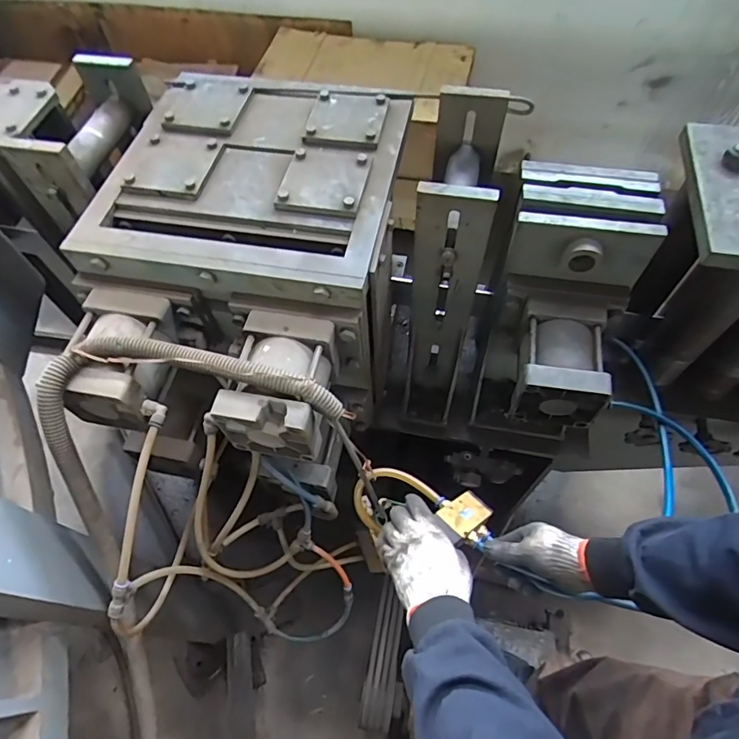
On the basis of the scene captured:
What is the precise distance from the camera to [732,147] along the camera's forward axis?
689 millimetres

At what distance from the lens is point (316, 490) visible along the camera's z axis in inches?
33.02

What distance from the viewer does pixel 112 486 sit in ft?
5.181

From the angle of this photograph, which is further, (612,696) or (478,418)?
(478,418)

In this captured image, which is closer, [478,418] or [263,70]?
[478,418]

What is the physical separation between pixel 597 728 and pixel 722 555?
1.342 feet

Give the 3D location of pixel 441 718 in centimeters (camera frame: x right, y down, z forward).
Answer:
(5.5, 26.4, 36.6)

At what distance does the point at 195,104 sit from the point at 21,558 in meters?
0.750

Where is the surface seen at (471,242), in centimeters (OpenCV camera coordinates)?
(15.6, -19.5, 74.4)

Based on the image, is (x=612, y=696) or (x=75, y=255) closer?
(x=612, y=696)

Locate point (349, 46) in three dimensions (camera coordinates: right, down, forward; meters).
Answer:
(-0.057, -0.922, 1.380)

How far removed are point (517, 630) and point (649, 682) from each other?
0.549 metres

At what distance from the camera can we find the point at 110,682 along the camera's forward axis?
4.495 ft

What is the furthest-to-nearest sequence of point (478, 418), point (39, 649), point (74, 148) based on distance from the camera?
point (478, 418), point (74, 148), point (39, 649)

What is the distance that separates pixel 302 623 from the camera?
4.610ft

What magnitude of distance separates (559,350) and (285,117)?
2.001 feet

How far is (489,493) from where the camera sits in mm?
1422

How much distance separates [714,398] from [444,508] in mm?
624

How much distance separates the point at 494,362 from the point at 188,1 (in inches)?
59.12

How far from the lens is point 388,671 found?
46.31 inches

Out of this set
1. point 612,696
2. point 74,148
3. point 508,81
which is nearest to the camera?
point 612,696

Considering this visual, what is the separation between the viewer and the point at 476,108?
765 mm

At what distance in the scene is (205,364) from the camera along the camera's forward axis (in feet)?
2.168
